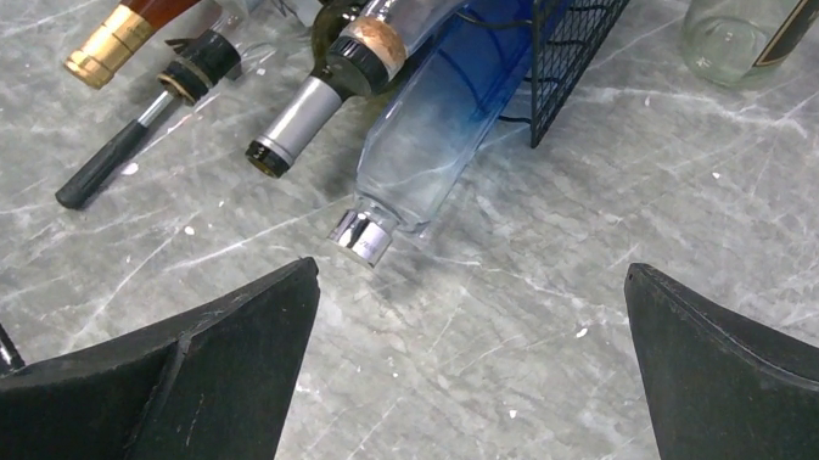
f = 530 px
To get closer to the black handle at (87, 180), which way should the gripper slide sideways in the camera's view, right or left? Left
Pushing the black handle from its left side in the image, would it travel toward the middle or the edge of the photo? The middle
